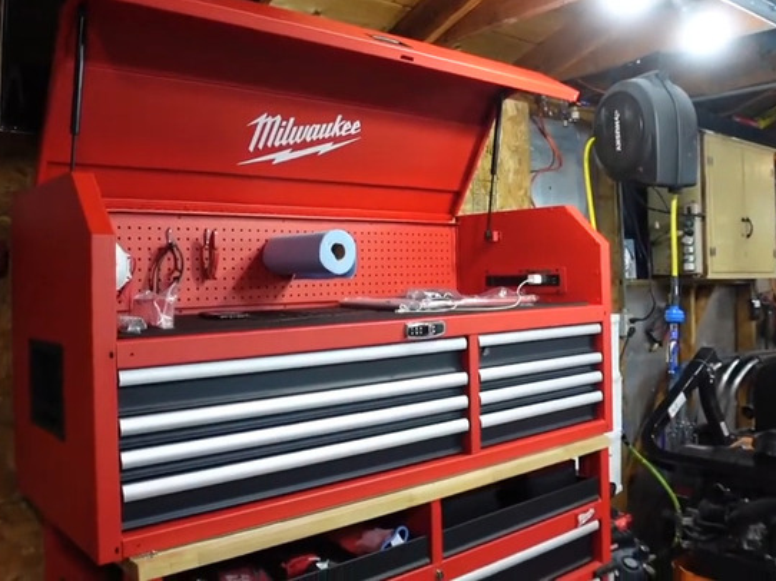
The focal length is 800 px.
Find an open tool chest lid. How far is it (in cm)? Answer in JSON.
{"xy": [265, 108], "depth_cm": 175.7}
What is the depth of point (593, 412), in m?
1.933
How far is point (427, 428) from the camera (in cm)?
155.8
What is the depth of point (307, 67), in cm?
174.1
